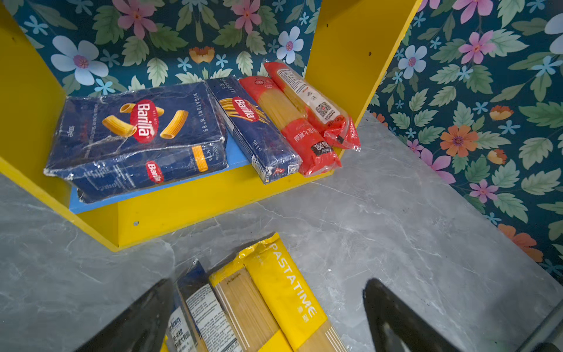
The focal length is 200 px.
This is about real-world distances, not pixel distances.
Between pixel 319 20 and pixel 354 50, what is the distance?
12.3 centimetres

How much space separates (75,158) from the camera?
0.228 meters

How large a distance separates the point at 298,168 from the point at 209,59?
39.3 cm

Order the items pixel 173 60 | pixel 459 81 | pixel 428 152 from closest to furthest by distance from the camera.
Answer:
pixel 173 60, pixel 459 81, pixel 428 152

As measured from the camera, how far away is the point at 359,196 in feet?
1.635

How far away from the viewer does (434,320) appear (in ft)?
1.155

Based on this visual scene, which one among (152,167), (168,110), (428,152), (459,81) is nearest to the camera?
(152,167)

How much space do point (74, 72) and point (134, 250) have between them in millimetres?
379

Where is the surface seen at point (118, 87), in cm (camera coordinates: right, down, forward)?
(-36.5, -20.5, 47.3)

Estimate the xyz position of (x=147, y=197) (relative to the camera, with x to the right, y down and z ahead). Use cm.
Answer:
(-26.4, 3.9, 42.5)

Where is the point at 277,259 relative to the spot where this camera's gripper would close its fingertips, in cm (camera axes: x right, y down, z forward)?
(1.5, 9.1, 27.3)

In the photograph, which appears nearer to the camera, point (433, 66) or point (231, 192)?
point (231, 192)

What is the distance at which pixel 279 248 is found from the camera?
15.05 inches

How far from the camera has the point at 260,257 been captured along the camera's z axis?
360 millimetres

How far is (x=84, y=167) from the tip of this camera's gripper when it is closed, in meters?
0.250

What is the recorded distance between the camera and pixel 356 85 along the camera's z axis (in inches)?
14.88

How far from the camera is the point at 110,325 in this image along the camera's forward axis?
6.4cm

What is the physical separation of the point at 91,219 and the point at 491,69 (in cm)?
87.8

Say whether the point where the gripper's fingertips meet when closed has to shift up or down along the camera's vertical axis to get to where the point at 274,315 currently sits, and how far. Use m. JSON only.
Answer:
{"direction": "down", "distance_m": 0.153}

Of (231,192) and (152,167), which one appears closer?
(152,167)

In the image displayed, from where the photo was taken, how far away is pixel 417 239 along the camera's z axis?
1.453ft

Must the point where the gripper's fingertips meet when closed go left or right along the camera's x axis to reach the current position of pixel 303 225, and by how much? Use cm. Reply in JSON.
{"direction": "right", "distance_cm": 7.4}

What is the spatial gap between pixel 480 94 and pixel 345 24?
424 millimetres

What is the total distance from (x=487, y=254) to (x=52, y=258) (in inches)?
34.65

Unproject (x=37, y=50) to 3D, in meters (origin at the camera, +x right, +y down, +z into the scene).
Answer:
(-0.447, -0.231, 0.377)

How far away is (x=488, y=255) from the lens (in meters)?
0.436

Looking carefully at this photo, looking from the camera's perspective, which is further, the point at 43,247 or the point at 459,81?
the point at 459,81
